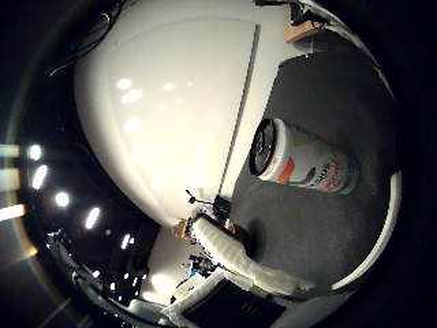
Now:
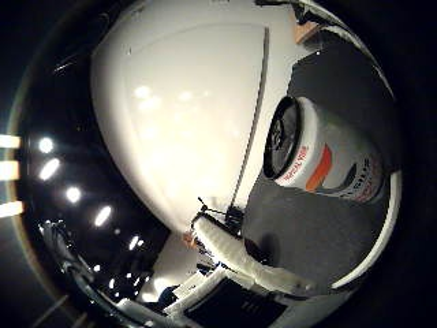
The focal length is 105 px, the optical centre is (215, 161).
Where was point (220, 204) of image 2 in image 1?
[207, 194]
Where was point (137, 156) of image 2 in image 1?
[121, 152]
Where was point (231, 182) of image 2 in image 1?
[218, 173]
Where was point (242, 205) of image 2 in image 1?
[229, 195]
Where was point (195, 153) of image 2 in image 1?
[181, 146]
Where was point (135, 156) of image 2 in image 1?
[119, 152]
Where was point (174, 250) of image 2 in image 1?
[165, 245]
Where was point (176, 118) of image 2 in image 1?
[161, 111]
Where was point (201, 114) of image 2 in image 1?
[186, 107]
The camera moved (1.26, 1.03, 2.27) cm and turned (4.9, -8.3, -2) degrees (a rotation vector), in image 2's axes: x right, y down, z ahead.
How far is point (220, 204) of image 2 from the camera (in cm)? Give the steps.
In image 1: (207, 194)
Lens distortion: small
Without the rotation = (207, 194) rotated by (-4.9, 8.3, 2) degrees = (221, 204)
Parallax in x = 221 - 220 = 1 px, too small to triangulate
Estimated depth ≈ 139.7 cm
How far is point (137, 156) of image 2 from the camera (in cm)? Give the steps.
In image 1: (121, 152)
Lens distortion: too large to triangulate
Estimated depth ≈ 150.4 cm
